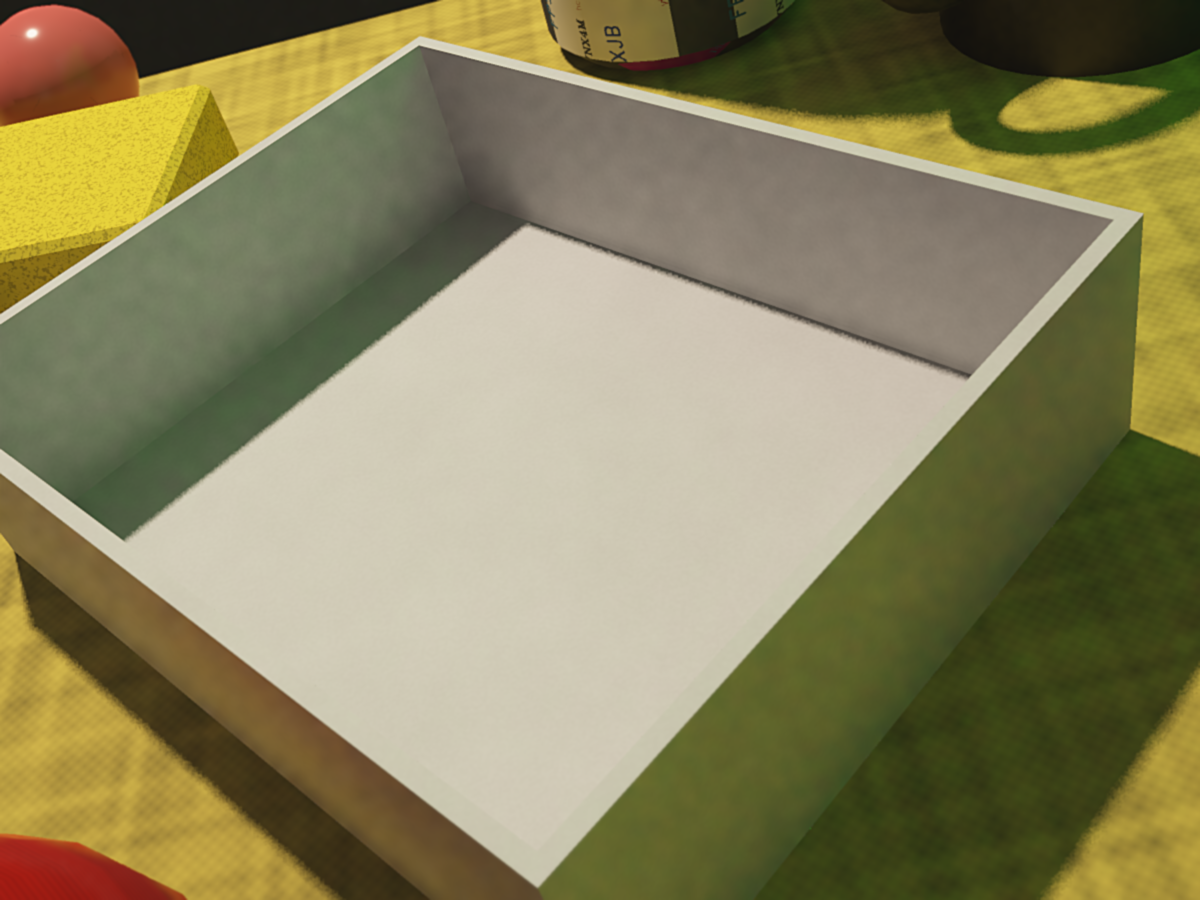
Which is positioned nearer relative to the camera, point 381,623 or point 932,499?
point 932,499

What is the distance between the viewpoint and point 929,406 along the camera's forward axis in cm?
24.3

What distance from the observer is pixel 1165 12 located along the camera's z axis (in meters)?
0.304

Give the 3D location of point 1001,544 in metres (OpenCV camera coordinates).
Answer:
(0.062, 0.015, 0.208)

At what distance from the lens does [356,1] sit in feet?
2.565

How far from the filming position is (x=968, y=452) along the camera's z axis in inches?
7.34

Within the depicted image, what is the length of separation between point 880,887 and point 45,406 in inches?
7.17

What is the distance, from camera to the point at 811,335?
0.869 ft

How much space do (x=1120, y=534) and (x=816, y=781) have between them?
0.069 meters

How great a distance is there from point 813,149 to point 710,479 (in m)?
0.061

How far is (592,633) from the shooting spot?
22.2 centimetres

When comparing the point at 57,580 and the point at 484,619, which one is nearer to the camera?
the point at 484,619

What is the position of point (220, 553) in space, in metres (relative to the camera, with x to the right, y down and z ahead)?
(-0.072, 0.020, 0.256)

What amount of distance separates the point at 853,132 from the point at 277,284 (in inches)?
5.45

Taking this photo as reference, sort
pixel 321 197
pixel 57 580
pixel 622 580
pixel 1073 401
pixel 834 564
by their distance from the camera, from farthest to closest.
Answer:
1. pixel 321 197
2. pixel 57 580
3. pixel 622 580
4. pixel 1073 401
5. pixel 834 564

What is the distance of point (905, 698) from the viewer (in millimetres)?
201

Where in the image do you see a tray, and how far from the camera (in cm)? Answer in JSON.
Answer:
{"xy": [563, 459], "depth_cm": 25.4}

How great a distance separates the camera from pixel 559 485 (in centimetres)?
25.0
